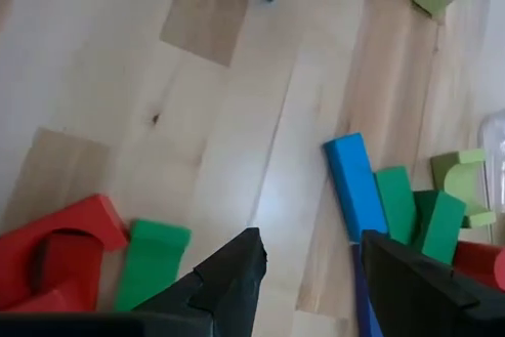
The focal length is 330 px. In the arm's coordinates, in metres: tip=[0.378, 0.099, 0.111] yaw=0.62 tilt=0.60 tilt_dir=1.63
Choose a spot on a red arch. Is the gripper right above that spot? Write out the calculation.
Red arch: pixel (6, 262)
Spot straight below the gripper: (238, 238)
Gap right in the image ≈ -0.112 m
Gap up in the image ≈ -0.011 m
Image right, in the arm's axes = (cos(yaw), sin(yaw)) = (cos(0.62), sin(0.62)) = (0.814, 0.581)
Image up, in the arm's axes = (-sin(yaw), cos(yaw)) = (-0.581, 0.814)
Move = gap right × image right + gap up × image up = -0.112 × (0.814, 0.581) + (-0.011) × (-0.581, 0.814) = (-0.085, -0.074) m
Target = tip + move = (0.378, 0.099) + (-0.085, -0.074) = (0.293, 0.025) m
Distance to move = √((-0.085)² + (-0.074)²) = 0.113 m
Lined up (within 0.02 m)? 0.113 ≥ 0.02, so no
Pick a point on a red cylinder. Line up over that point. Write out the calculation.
Red cylinder: pixel (487, 263)
Spot straight below the gripper: (238, 238)
Gap right in the image ≈ 0.160 m
Gap up in the image ≈ -0.016 m
Image right, in the arm's axes = (cos(yaw), sin(yaw)) = (cos(0.62), sin(0.62)) = (0.814, 0.581)
Image up, in the arm's axes = (-sin(yaw), cos(yaw)) = (-0.581, 0.814)
Move = gap right × image right + gap up × image up = 0.160 × (0.814, 0.581) + (-0.016) × (-0.581, 0.814) = (0.140, 0.080) m
Target = tip + move = (0.378, 0.099) + (0.140, 0.080) = (0.518, 0.179) m
Distance to move = √(0.140² + 0.080²) = 0.161 m
Lined up before moving (within 0.02 m)? 0.161 ≥ 0.02, so no
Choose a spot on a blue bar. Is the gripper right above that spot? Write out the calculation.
Blue bar: pixel (355, 190)
Spot straight below the gripper: (238, 238)
Gap right in the image ≈ 0.079 m
Gap up in the image ≈ 0.035 m
Image right, in the arm's axes = (cos(yaw), sin(yaw)) = (cos(0.62), sin(0.62)) = (0.814, 0.581)
Image up, in the arm's axes = (-sin(yaw), cos(yaw)) = (-0.581, 0.814)
Move = gap right × image right + gap up × image up = 0.079 × (0.814, 0.581) + 0.035 × (-0.581, 0.814) = (0.044, 0.074) m
Target = tip + move = (0.378, 0.099) + (0.044, 0.074) = (0.422, 0.173) m
Distance to move = √(0.044² + 0.074²) = 0.086 m
Lined up (within 0.02 m)? 0.086 ≥ 0.02, so no
